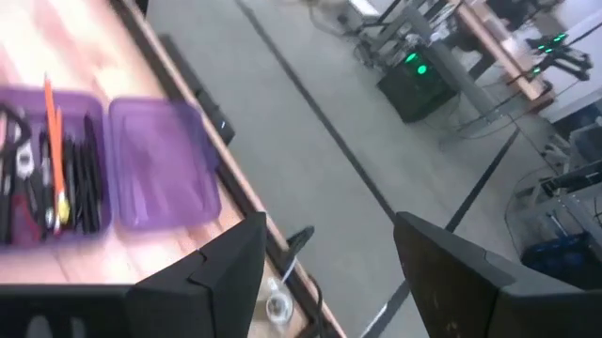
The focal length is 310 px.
Identify whether the lid at pixel (164, 159) is left or right of the gripper in the image.
Answer:
Left, as far as I can tell.
how far till the fingertips are even with the lid at pixel (164, 159)
Answer:
That'd be 36.8 centimetres.
